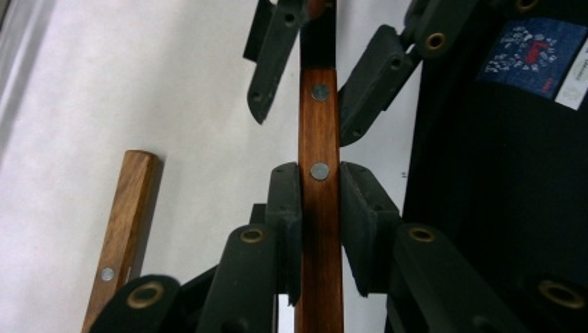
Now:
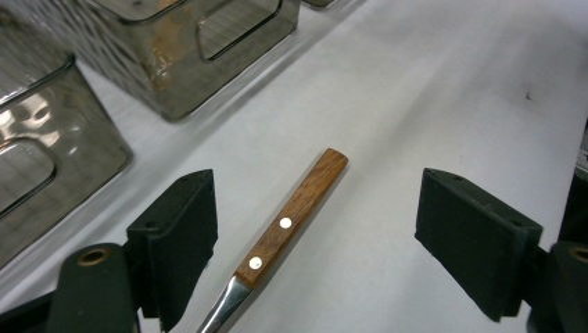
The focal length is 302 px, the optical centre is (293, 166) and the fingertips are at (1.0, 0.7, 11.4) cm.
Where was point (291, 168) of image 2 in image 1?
[101, 191]
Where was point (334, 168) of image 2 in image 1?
[139, 177]
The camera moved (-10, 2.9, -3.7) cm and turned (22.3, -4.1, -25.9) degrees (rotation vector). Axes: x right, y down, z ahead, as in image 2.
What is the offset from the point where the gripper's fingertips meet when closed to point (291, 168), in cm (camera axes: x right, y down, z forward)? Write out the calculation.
Match in image 1: (101, 191)
Lens distortion: small
Corrected for the turn = (101, 191) rotated by (-22.3, 4.1, 25.9) degrees = (103, 223)
Shift in x = 103 - 291 = -188 px
Pixels from centre = 103 - 293 = -190 px
Depth = (focal length × move right - pixels from centre × move ahead) / shift = (302 × (-10) - (-190) × (-3.7)) / (-188) = (-3020 - 703) / (-188) = -3723 / (-188) = 19.8 cm
Right of the camera = (x - centre x) × depth / focal length = (291 - 293) × 19.8 / 302 = -0.1 cm
Down from the camera = (y - centre y) × depth / focal length = (168 - 166) × 19.8 / 302 = 0.1 cm
Offset = (right, down, depth) - fingertips = (-0.1, 0.1, 19.8) - (1.0, 0.7, 11.4) = (-1.1, -0.6, 8.4) cm
If I closed now, would that point be between the fingertips? no
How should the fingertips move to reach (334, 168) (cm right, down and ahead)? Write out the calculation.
Match in image 1: (139, 177)
Lens distortion: small
Corrected for the turn = (139, 177) rotated by (-22.3, 4.1, 25.9) degrees = (143, 228)
Shift in x = 143 - 334 = -191 px
Pixels from centre = 143 - 293 = -150 px
Depth = (focal length × move right - pixels from centre × move ahead) / shift = (302 × (-10) - (-150) × (-3.7)) / (-191) = (-3020 - 555) / (-191) = -3575 / (-191) = 18.7 cm
Right of the camera = (x - centre x) × depth / focal length = (334 - 293) × 18.7 / 302 = 2.5 cm
Down from the camera = (y - centre y) × depth / focal length = (168 - 166) × 18.7 / 302 = 0.1 cm
Offset = (right, down, depth) - fingertips = (2.5, 0.1, 18.7) - (1.0, 0.7, 11.4) = (1.5, -0.6, 7.3) cm
If I closed now, would that point be between the fingertips? no
